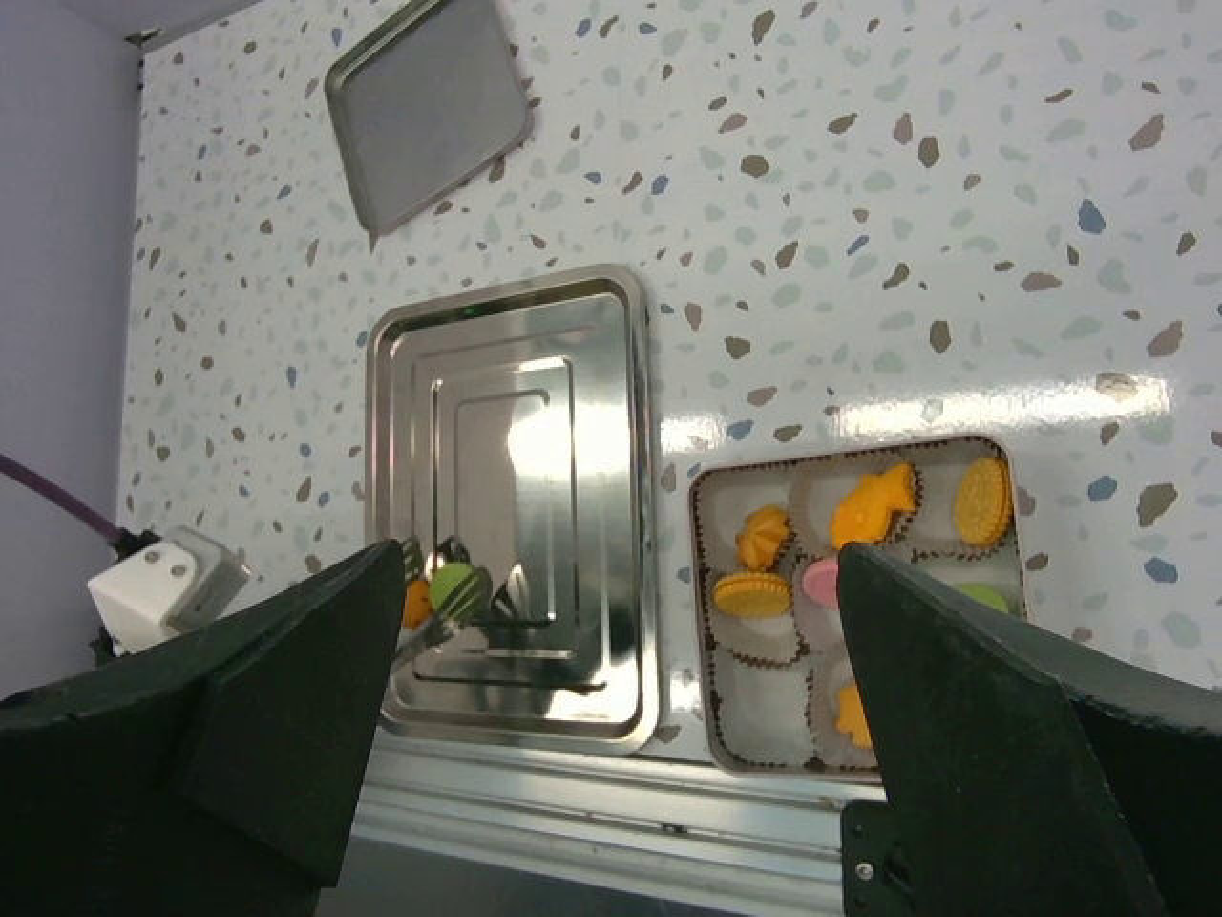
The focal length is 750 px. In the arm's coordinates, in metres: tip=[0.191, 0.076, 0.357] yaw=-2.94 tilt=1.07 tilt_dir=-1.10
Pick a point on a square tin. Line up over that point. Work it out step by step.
Square tin: at (697, 575)
Spot straight below the gripper: (869, 566)
Offset right in the picture ~ -0.097 m
Offset up in the picture ~ -0.006 m
Picture right, in the arm's axes = (cos(yaw), sin(yaw)) = (cos(-2.94), sin(-2.94)) = (-0.980, -0.200)
Picture up, in the arm's axes = (-sin(yaw), cos(yaw)) = (0.200, -0.980)
Move = offset right * picture right + offset up * picture up = -0.097 * (-0.980, -0.200) + (-0.006) * (0.200, -0.980) = (0.094, 0.025) m
Goal = tip + move = (0.191, 0.076) + (0.094, 0.025) = (0.285, 0.101) m
Distance to move = sqrt(0.094**2 + 0.025**2) = 0.097 m
Lined up already (within 0.02 m)? 0.097 >= 0.02, so no
